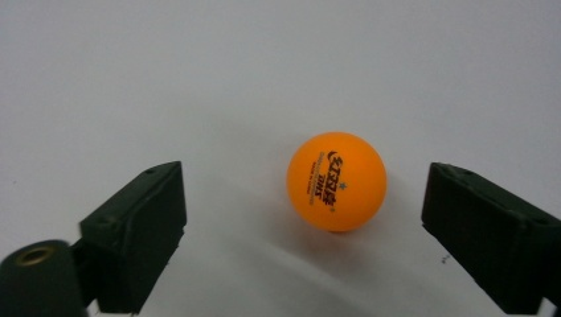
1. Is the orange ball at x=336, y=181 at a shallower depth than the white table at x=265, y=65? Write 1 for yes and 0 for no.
1
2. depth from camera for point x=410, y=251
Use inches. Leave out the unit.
5.1
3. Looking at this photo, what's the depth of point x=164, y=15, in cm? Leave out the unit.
19.4
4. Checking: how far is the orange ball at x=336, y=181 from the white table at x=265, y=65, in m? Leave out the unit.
0.106
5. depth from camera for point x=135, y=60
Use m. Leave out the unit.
0.174
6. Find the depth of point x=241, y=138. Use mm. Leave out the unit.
152
